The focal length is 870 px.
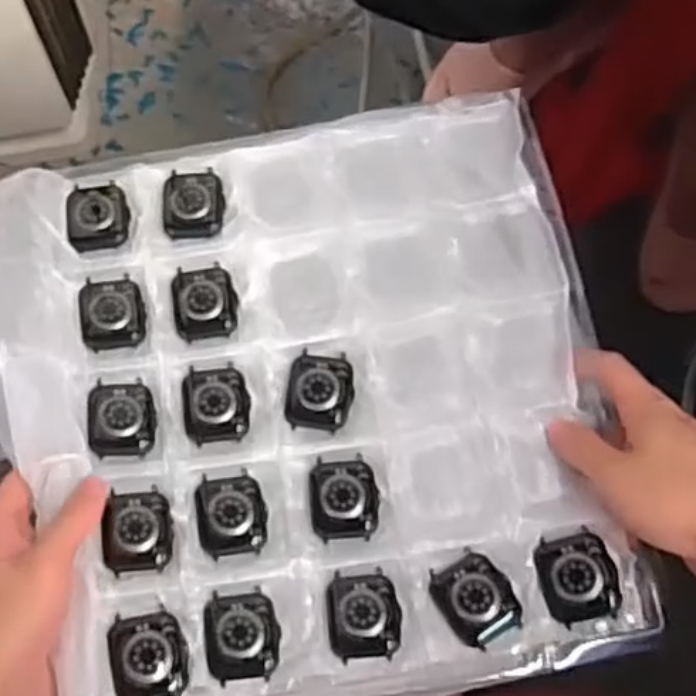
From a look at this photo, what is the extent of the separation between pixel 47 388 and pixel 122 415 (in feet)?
0.144

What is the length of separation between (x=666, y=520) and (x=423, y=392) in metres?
0.147

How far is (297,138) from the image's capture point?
0.544m

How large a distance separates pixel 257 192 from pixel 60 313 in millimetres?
139

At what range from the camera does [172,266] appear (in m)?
0.520

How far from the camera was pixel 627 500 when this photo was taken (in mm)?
440

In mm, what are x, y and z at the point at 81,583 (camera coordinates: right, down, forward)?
(-136, 119, 428)

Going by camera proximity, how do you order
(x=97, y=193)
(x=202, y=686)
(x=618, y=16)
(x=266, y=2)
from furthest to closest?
(x=266, y=2)
(x=618, y=16)
(x=97, y=193)
(x=202, y=686)

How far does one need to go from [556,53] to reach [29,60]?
20.71 inches

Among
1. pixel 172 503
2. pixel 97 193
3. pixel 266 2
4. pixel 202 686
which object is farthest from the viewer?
pixel 266 2

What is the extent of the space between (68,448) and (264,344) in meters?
0.126

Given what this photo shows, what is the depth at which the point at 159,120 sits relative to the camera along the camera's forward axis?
1065 mm

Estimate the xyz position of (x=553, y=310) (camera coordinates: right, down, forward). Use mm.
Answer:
(115, -21, 504)

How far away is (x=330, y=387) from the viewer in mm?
496

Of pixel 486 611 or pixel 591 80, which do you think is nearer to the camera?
pixel 486 611

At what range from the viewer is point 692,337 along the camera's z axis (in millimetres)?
1010

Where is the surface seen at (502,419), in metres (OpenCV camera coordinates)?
(0.085, 0.040, 0.488)

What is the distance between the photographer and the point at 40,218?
1.686 ft

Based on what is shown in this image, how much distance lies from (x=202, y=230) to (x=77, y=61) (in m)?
0.535

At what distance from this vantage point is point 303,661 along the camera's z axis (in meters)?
0.436

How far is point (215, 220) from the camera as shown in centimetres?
53.2

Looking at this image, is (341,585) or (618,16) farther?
(618,16)

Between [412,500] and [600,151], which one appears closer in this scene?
[412,500]
